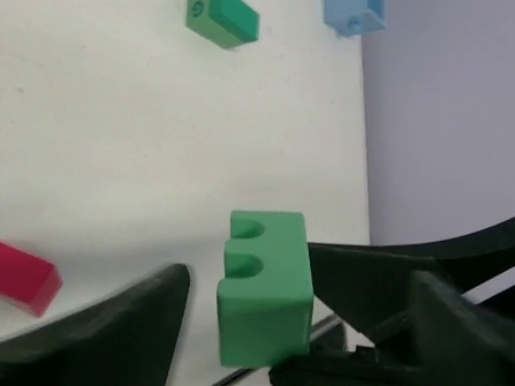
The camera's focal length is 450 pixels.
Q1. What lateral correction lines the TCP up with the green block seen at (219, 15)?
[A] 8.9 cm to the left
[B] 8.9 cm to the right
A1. A

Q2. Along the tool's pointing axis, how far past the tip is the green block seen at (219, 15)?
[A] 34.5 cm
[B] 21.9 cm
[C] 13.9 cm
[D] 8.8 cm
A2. A

